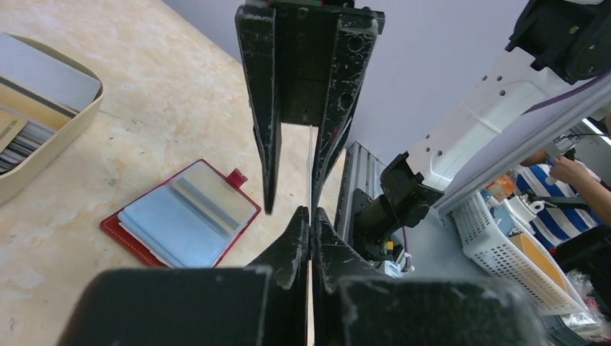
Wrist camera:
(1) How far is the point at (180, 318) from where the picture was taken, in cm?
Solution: 3.0 cm.
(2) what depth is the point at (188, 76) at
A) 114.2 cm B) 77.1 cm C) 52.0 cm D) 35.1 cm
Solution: C
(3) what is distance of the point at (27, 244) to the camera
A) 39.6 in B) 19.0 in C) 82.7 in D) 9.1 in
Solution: D
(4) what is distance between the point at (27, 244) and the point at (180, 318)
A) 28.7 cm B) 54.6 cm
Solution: A
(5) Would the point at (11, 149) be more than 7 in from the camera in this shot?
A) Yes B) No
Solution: A
